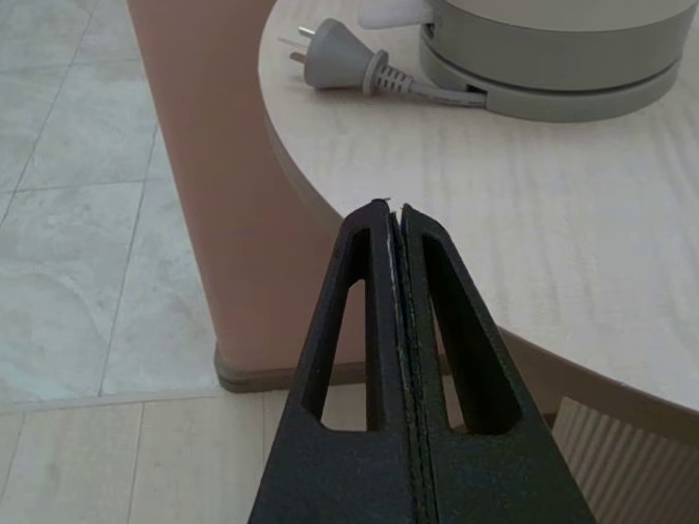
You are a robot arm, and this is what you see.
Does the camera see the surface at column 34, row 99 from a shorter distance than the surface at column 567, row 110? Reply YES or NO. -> NO
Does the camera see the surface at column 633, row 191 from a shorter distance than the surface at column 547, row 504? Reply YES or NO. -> NO
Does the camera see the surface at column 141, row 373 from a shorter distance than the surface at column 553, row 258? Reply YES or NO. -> NO
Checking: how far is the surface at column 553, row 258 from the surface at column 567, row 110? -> ~10.1 cm
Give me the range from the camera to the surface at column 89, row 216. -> ~143.0 cm
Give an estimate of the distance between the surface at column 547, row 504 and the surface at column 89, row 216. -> ~147.4 cm
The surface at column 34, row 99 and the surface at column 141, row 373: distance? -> ~101.1 cm
